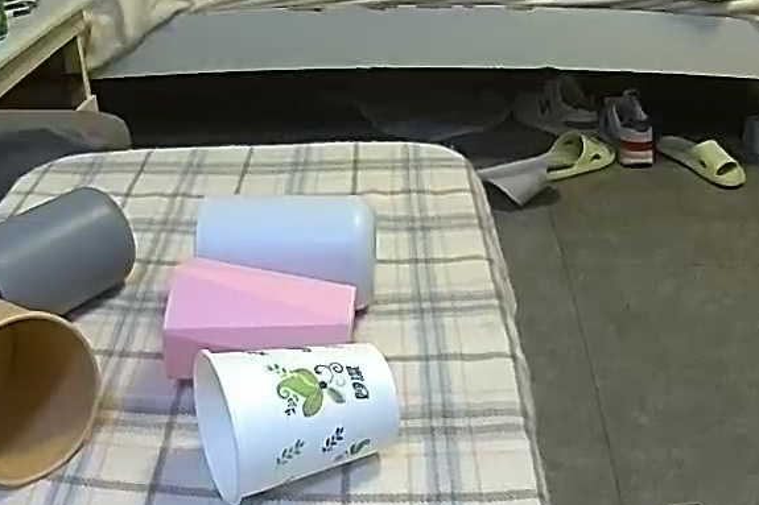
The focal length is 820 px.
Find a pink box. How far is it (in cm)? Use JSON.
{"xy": [219, 307], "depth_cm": 41.9}
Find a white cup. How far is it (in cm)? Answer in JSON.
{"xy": [277, 415], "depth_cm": 34.4}
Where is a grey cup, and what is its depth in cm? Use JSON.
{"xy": [57, 255], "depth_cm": 48.6}
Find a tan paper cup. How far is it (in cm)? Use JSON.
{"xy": [7, 380], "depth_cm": 44.8}
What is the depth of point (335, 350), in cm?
37.6
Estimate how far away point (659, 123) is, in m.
1.858
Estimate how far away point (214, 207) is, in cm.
48.1
